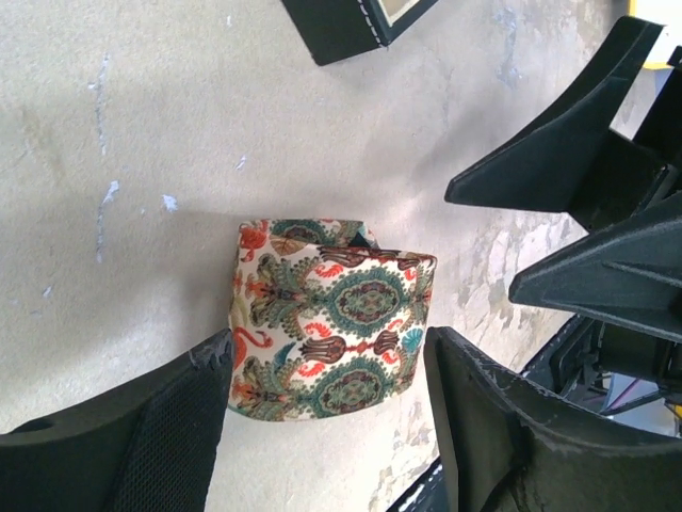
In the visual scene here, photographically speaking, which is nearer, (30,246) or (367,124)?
(30,246)

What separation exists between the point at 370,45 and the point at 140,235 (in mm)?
122

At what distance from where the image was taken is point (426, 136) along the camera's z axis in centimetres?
28.4

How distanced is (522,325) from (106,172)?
34.1 centimetres

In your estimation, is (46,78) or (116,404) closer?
(116,404)

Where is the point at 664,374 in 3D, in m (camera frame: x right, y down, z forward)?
(0.304, 0.112, 0.411)

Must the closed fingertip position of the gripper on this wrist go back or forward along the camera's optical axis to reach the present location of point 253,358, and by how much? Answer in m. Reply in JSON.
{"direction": "forward", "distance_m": 0.028}

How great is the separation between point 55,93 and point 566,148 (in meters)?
0.222

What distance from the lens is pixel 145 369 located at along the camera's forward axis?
0.187 metres

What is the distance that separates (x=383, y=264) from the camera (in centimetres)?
18.6

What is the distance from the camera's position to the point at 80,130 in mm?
165

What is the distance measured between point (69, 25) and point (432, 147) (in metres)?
0.198

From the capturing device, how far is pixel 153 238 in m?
0.184

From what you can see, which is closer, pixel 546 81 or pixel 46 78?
pixel 46 78

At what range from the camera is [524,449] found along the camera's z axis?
0.232 feet

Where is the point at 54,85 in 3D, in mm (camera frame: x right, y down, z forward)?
(-96, -57, 158)

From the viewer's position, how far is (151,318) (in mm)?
187

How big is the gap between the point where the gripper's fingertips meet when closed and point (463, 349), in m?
0.043

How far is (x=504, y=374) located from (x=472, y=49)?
0.267m

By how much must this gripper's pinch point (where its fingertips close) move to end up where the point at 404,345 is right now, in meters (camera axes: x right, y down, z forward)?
(0.030, 0.014, 0.060)

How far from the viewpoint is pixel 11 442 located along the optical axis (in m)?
0.063

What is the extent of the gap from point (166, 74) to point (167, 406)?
13.7cm

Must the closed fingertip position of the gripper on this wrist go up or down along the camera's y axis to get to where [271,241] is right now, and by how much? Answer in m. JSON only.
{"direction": "up", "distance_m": 0.032}

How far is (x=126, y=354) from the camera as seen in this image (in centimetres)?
18.2

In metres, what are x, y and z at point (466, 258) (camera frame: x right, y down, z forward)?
(0.090, 0.002, 0.325)

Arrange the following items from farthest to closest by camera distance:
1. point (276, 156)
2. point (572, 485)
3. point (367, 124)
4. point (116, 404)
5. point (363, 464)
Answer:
point (363, 464) → point (367, 124) → point (276, 156) → point (116, 404) → point (572, 485)

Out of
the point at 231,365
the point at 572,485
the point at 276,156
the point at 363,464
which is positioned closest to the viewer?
the point at 572,485
